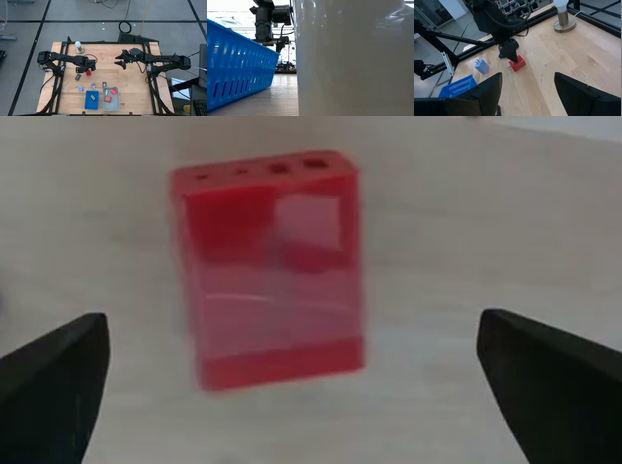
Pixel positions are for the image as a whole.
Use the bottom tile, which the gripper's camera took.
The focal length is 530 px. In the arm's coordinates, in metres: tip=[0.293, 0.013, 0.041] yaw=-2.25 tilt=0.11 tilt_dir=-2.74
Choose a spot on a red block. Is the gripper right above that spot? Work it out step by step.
Red block: at (271, 270)
Spot straight below the gripper: (276, 286)
Offset right in the image ≈ -0.002 m
Offset up in the image ≈ 0.004 m
Image right, in the arm's axes = (cos(yaw), sin(yaw)) = (cos(-2.25), sin(-2.25)) = (-0.628, -0.778)
Image up, in the arm's axes = (-sin(yaw), cos(yaw)) = (0.778, -0.628)
Move = offset right × image right + offset up × image up = -0.002 × (-0.628, -0.778) + 0.004 × (0.778, -0.628) = (0.004, -0.001) m
New position = tip + move = (0.293, 0.013) + (0.004, -0.001) = (0.297, 0.012) m
Distance to move = √(0.004² + (-0.001)²) = 0.004 m
Lined up (within 0.02 m)? 0.004 < 0.02, so yes
